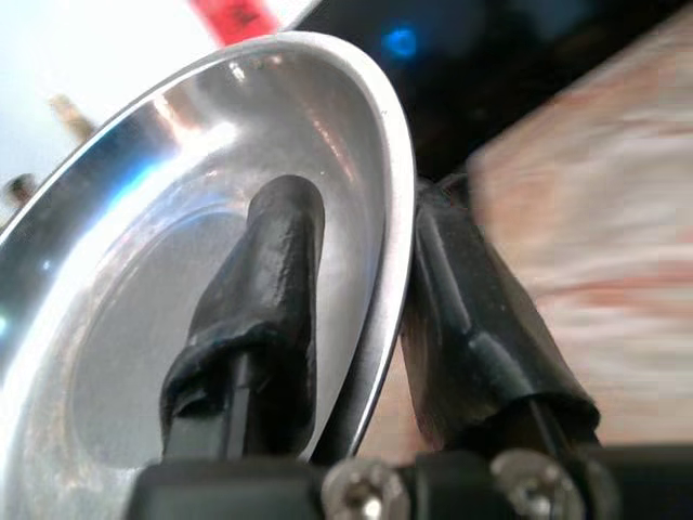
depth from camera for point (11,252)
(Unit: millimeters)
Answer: 184 millimeters
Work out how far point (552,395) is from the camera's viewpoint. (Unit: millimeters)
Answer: 67 millimeters
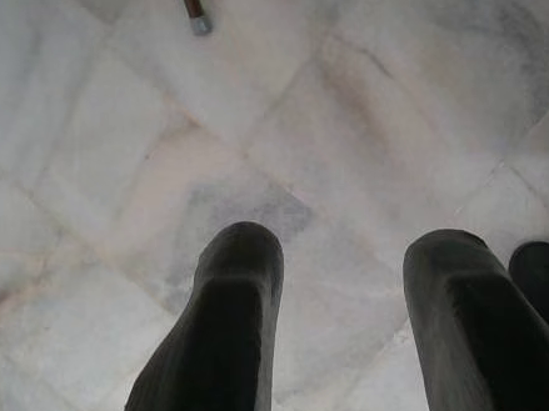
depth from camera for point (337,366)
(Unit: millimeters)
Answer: 651 millimeters
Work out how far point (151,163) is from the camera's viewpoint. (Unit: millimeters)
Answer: 722 millimeters
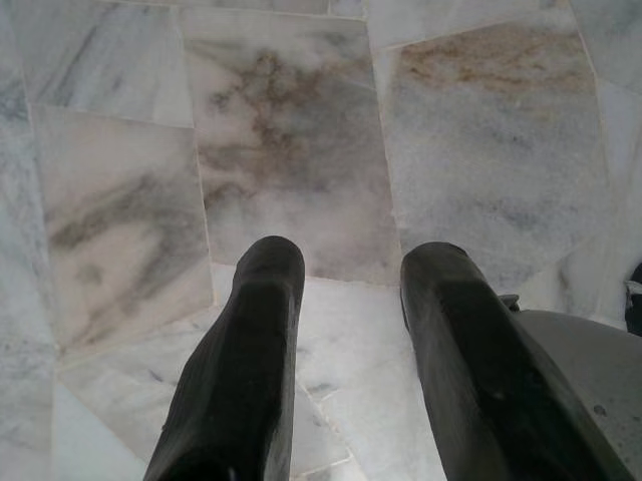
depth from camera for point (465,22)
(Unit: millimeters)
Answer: 616 millimeters
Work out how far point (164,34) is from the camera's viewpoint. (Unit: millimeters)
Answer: 683 millimeters
